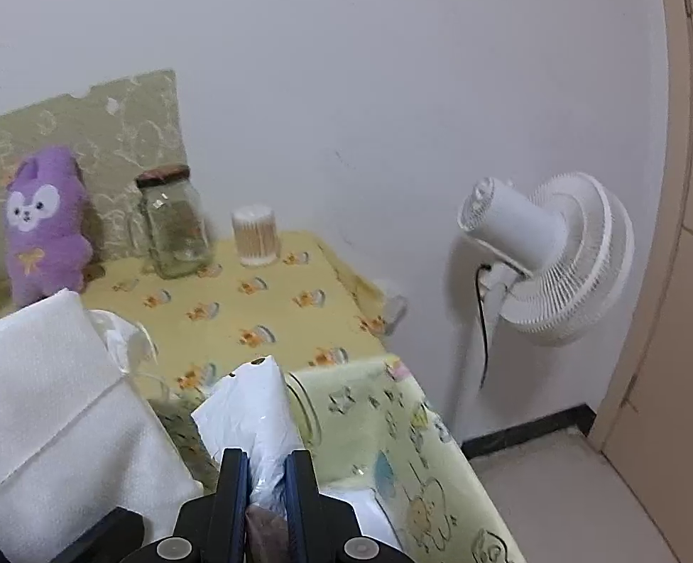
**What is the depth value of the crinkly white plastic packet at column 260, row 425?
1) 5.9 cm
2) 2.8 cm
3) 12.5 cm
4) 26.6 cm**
3

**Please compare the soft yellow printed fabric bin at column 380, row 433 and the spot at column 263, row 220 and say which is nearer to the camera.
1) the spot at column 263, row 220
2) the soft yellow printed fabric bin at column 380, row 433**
2

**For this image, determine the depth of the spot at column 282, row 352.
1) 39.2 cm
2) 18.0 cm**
1

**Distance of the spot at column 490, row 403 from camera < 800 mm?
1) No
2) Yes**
1

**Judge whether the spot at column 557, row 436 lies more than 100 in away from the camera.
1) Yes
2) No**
2

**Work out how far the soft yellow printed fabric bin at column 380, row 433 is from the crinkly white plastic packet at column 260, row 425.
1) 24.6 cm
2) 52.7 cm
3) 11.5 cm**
3

